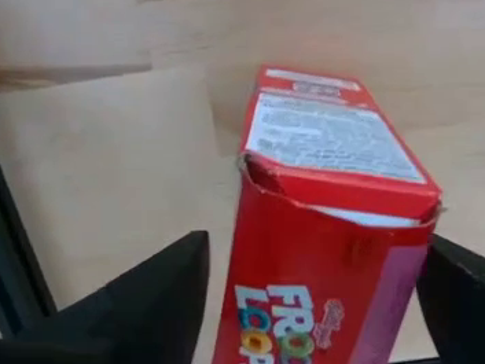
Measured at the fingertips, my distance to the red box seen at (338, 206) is 29 mm.
